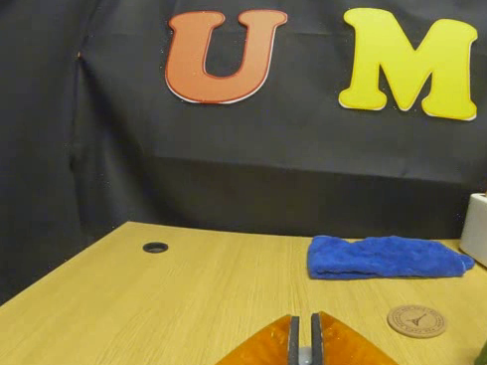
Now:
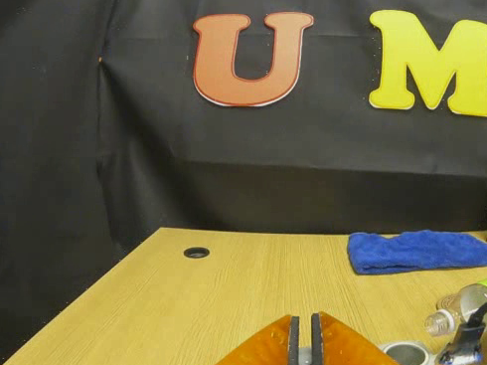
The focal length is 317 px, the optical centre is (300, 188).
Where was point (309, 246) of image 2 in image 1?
[269, 247]
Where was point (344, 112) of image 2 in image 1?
[313, 112]
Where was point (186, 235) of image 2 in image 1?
[149, 229]
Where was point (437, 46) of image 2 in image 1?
[413, 45]
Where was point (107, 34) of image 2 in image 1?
[88, 29]
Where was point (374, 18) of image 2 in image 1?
[348, 16]
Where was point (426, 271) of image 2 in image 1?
[385, 278]
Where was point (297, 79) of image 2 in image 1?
[267, 77]
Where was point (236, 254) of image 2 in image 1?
[194, 251]
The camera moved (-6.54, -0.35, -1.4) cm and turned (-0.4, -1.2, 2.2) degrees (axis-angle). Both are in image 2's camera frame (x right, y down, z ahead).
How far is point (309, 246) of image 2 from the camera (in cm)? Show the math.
In image 1: (269, 247)
Lens distortion: too large to triangulate
Depth by eye: about 66.8 cm
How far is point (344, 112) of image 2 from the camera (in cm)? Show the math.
In image 1: (313, 112)
Lens distortion: too large to triangulate
Depth by eye: about 69.2 cm
